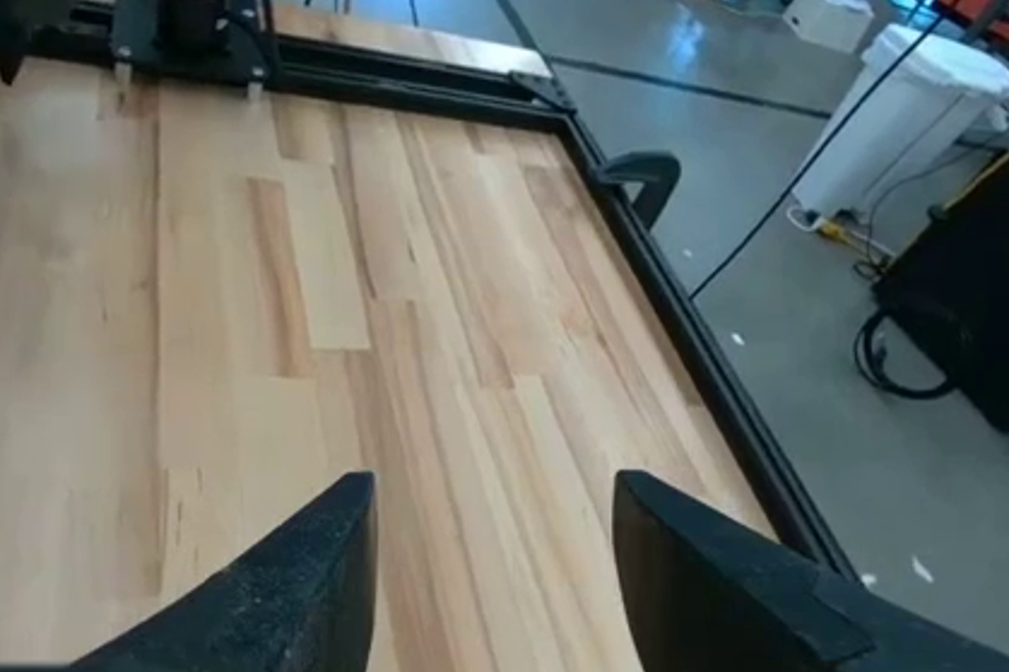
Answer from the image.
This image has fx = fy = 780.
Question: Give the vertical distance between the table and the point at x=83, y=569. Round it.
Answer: It's 0 inches up.

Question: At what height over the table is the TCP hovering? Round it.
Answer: The tips are 11 inches up.

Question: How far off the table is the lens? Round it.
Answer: The camera is at 15 inches.

